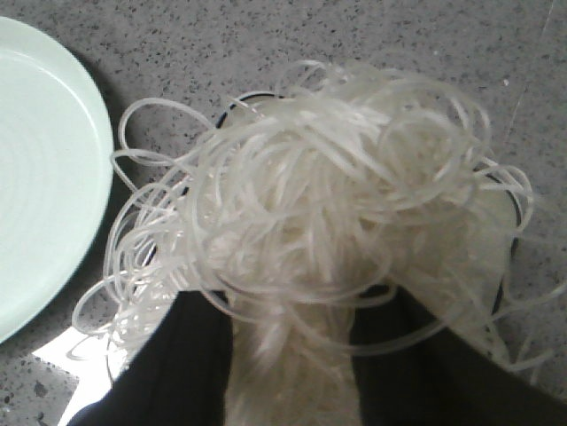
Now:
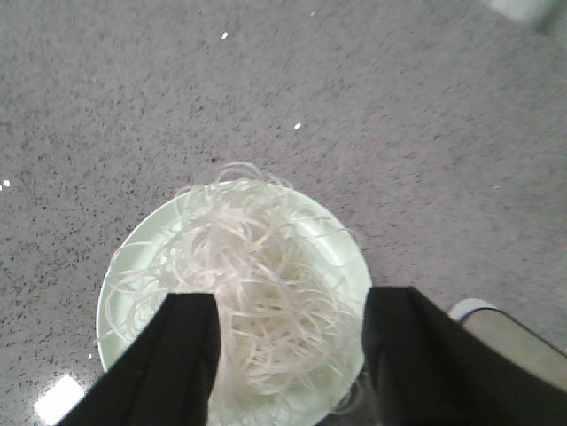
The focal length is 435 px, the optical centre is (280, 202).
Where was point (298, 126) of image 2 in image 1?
out of view
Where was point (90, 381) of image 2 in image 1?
out of view
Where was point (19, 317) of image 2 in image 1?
out of view
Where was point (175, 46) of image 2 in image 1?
out of view
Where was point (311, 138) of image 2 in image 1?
out of view
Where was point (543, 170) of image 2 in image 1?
out of view
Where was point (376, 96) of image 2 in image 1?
out of view
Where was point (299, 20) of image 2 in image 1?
out of view
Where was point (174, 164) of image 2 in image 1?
out of view
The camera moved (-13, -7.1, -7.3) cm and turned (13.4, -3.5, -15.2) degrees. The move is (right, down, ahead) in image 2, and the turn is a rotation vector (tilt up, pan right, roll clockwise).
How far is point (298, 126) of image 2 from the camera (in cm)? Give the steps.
Same point in image 1: out of view, so can't triangulate
Depth ≈ 38.4 cm
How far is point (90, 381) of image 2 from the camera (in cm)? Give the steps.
Same point in image 1: out of view, so can't triangulate
Depth ≈ 27.7 cm
